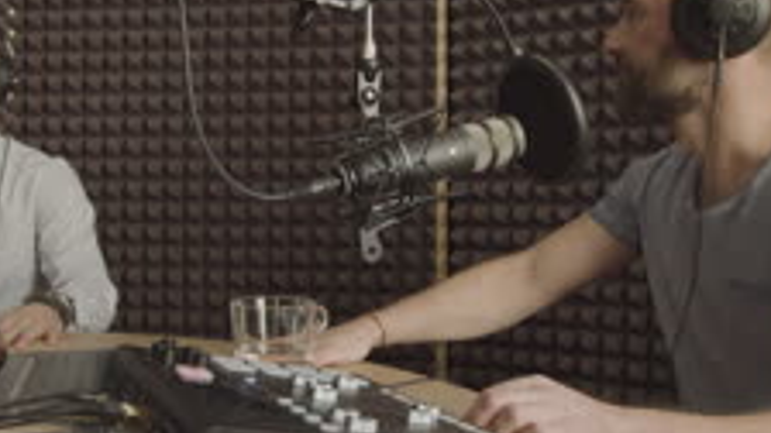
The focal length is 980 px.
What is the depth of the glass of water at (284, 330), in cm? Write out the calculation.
Edges: (229, 323), (329, 323)
True span: about 14.2 cm
Span in pixels = 329 - 229 = 100 px
Distance = focal length * true span / span in pixels = 980 * 14.2 / 100 = 139.2 cm
